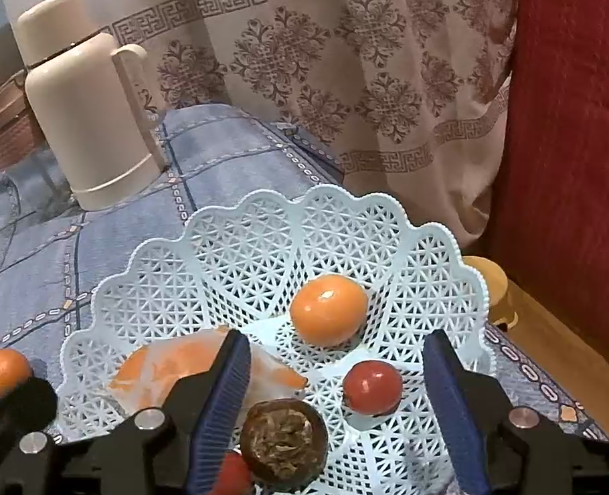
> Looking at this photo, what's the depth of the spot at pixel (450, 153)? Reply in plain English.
I'd say 88.3 cm.
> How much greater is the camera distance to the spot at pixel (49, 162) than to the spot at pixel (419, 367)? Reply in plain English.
That's about 25.9 cm.
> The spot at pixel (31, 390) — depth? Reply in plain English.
11.2 cm or so.
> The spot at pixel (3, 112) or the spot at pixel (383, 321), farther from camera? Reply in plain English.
The spot at pixel (3, 112) is more distant.
